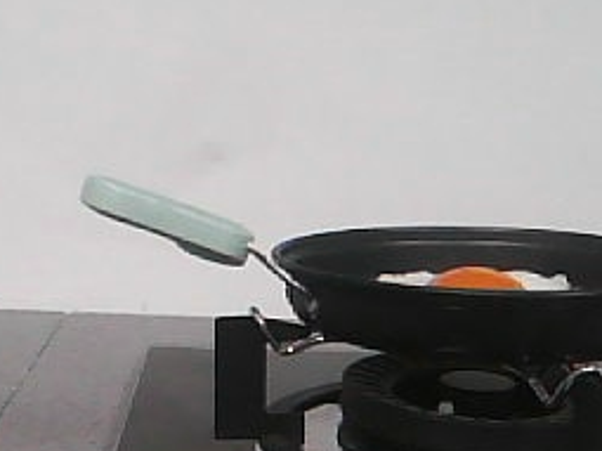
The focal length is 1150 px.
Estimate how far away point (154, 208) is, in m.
0.410
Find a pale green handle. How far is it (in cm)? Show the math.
Position in the image: (211, 237)
Edge pixels: (84, 190), (248, 251)
Size in pixels = sqrt((248 - 84)^2 + (251 - 190)^2) = 175 px
True size ≈ 6.3 cm
Distance from the camera = focal length * true size / size in pixels = 1150 * 6.3 / 175 = 41.4 cm
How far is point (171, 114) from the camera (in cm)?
71.3
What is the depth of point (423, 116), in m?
0.710
